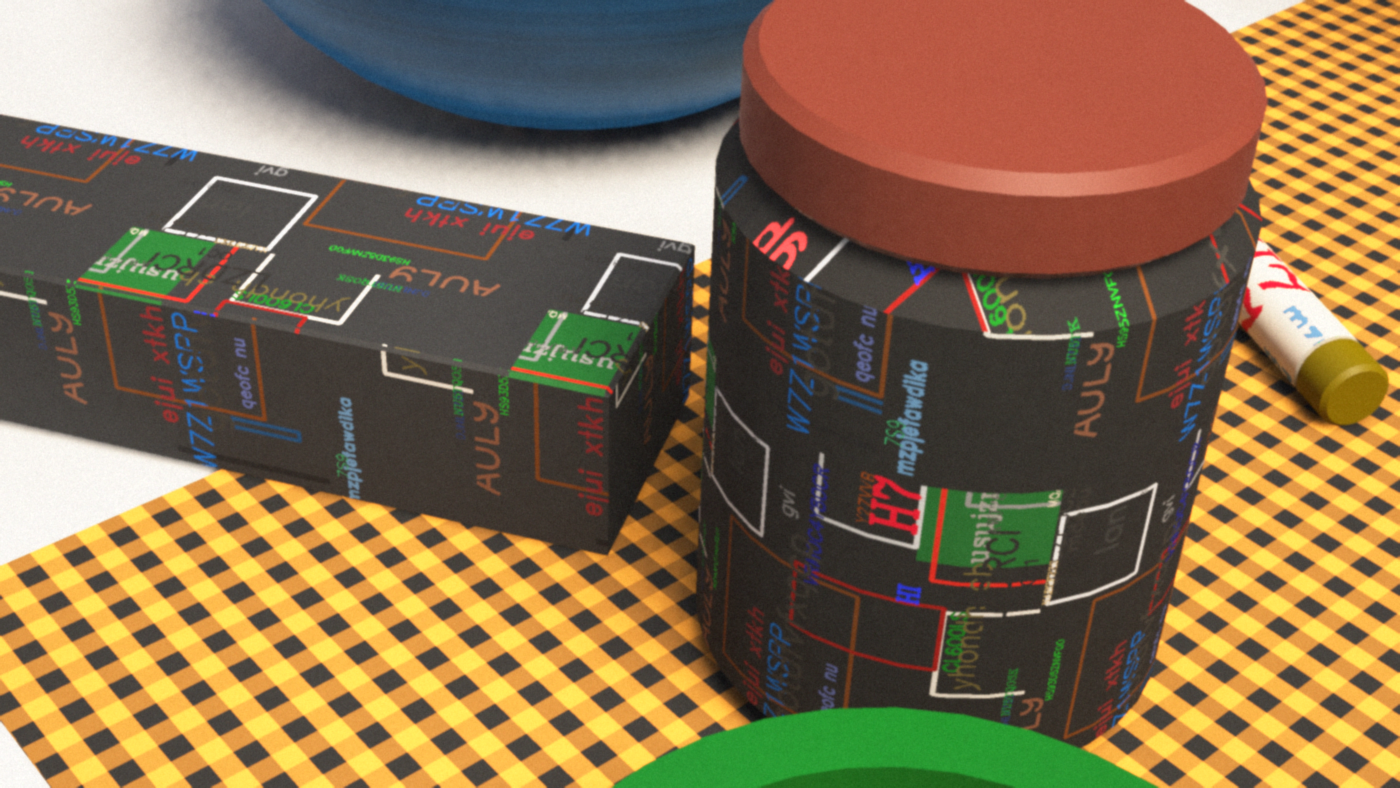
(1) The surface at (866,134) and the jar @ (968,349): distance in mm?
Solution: Approx. 30 millimetres.
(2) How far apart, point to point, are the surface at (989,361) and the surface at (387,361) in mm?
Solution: Approx. 118 millimetres.
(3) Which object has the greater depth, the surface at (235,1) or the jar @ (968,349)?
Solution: The surface at (235,1).
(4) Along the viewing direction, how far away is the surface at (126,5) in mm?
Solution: Approx. 498 millimetres.
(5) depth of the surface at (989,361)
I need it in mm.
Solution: Approx. 239 millimetres.
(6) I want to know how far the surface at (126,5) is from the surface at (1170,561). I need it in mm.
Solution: Approx. 333 millimetres.
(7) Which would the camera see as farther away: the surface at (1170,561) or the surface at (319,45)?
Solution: The surface at (319,45).
